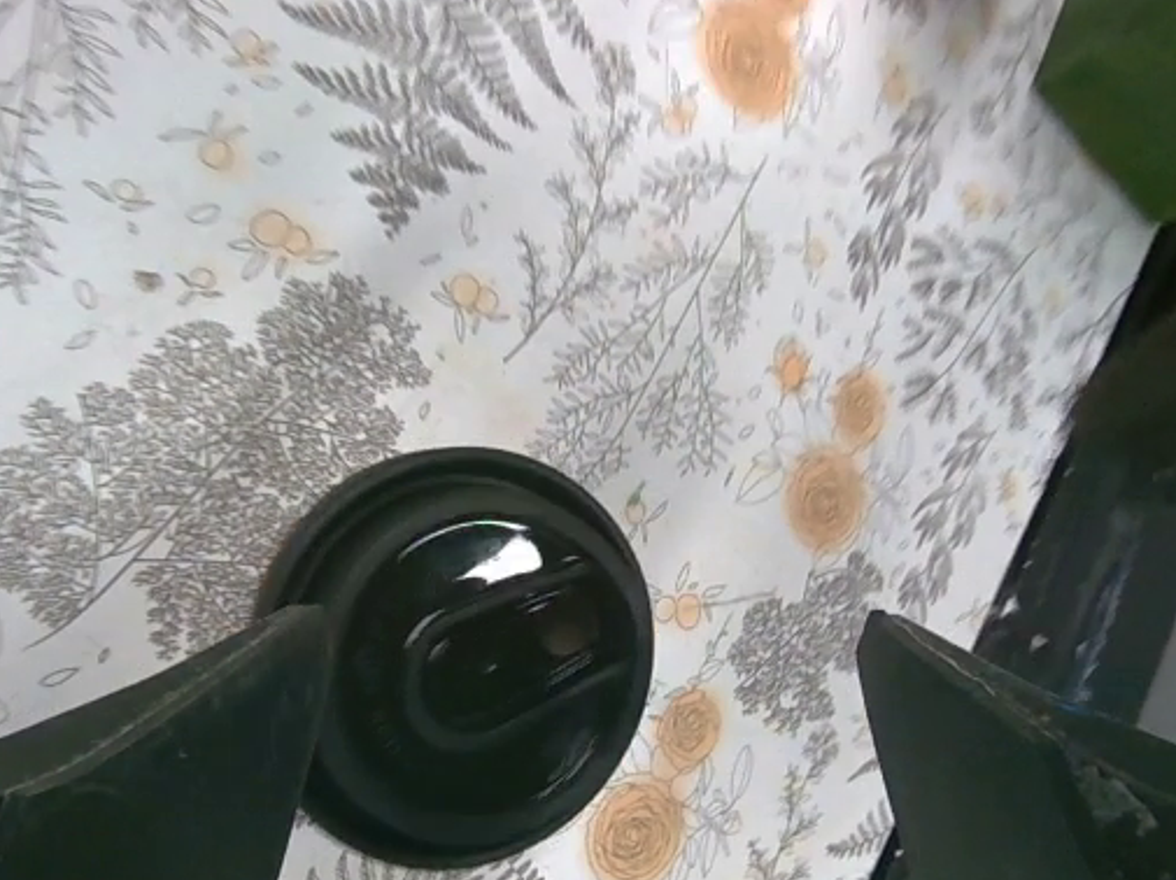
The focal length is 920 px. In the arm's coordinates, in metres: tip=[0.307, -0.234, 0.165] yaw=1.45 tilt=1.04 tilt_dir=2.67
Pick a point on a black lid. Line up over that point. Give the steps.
Black lid: at (478, 585)
Going straight down, the gripper lands at: (521, 625)
Offset right in the image ≈ -0.009 m
Offset up in the image ≈ 0.007 m
Image right, in the arm's axes = (cos(yaw), sin(yaw)) = (cos(1.45), sin(1.45)) = (0.121, 0.993)
Image up, in the arm's axes = (-sin(yaw), cos(yaw)) = (-0.993, 0.121)
Move = offset right * image right + offset up * image up = -0.009 * (0.121, 0.993) + 0.007 * (-0.993, 0.121) = (-0.008, -0.008) m
Target = tip + move = (0.307, -0.234) + (-0.008, -0.008) = (0.299, -0.242) m
Length of the move = sqrt((-0.008)^2 + (-0.008)^2) = 0.011 m
Lined up to begin with (within 0.02 m)? 0.011 < 0.02, so yes
